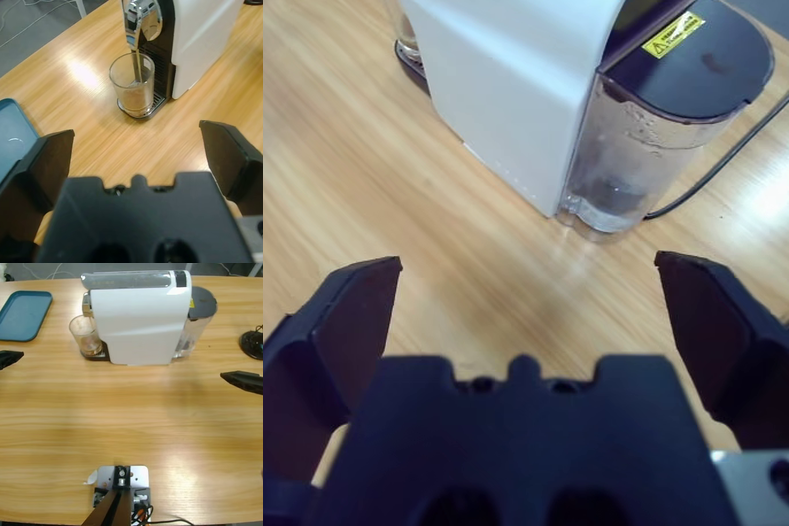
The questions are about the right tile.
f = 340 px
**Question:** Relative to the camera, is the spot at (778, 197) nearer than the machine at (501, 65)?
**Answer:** no

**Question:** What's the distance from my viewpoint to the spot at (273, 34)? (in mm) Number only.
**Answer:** 405

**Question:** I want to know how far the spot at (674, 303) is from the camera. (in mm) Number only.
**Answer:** 109

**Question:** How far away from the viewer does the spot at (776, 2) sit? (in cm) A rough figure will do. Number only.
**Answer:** 162

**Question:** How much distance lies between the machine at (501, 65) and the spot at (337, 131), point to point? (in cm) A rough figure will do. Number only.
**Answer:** 23

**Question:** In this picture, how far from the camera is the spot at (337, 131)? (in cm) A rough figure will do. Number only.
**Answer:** 36

